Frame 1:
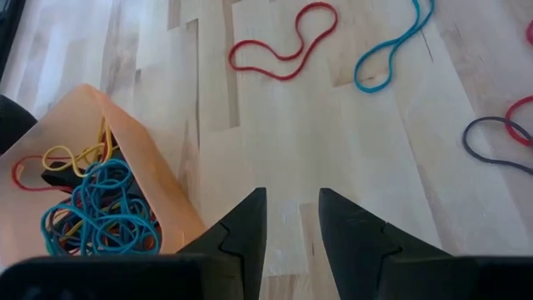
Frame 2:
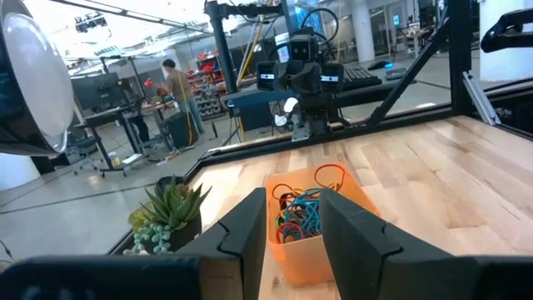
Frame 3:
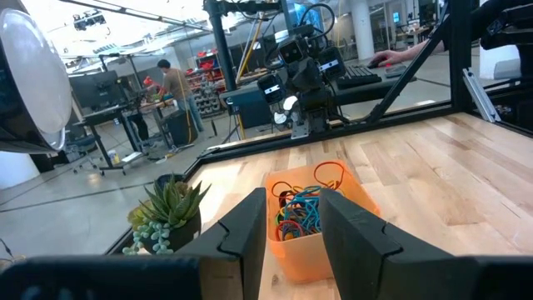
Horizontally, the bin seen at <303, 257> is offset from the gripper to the right.
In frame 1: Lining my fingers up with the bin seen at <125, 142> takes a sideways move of 0.121 metres to the left.
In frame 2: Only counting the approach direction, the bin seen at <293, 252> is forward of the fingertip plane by 0.102 metres.
